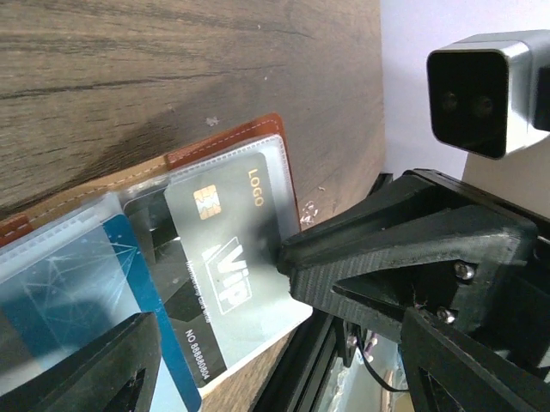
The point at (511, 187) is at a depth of 14.7 cm.
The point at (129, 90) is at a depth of 11.2 cm.
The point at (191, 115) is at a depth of 14.0 cm.
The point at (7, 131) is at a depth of 8.1 cm.
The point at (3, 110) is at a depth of 8.0 cm.
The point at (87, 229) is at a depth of 8.6 cm.
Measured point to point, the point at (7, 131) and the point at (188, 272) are 6.4 cm apart.
